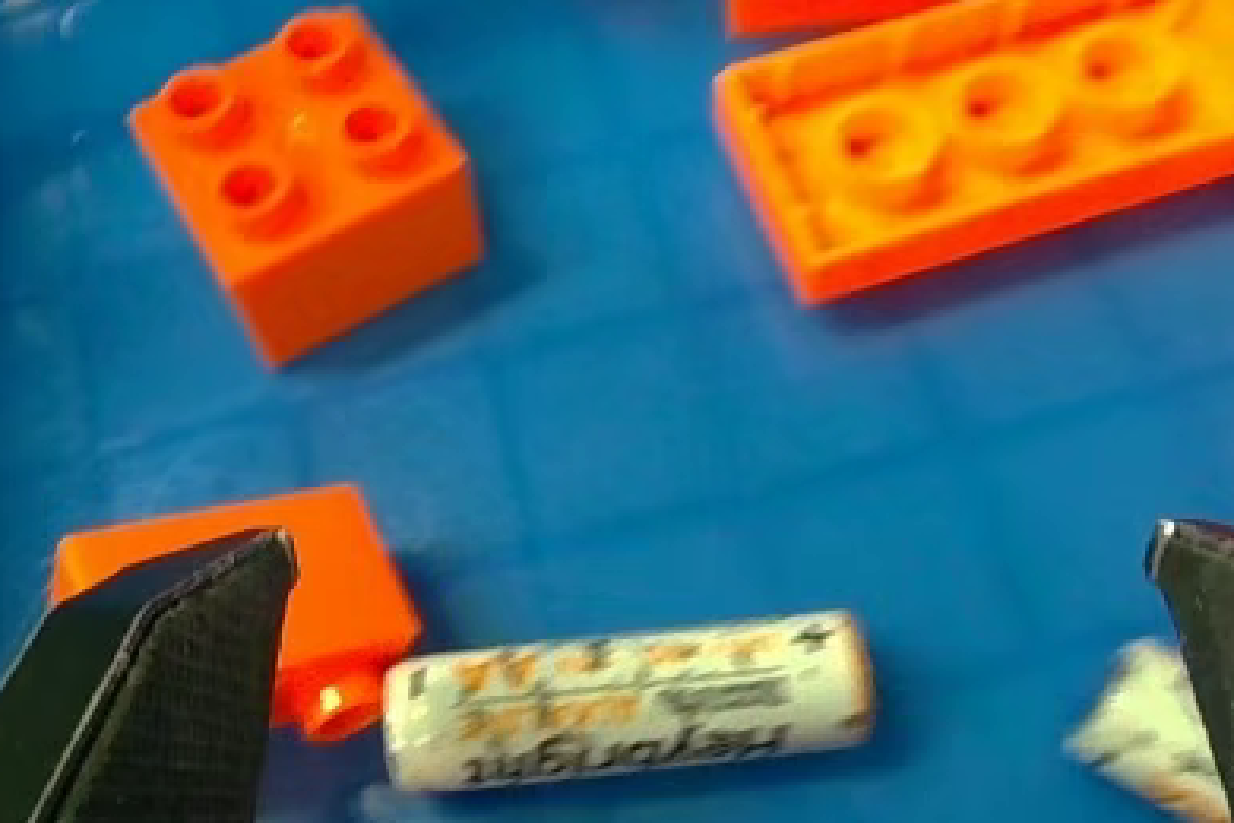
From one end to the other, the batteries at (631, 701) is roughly 5 cm.
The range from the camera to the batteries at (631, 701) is 13 cm.
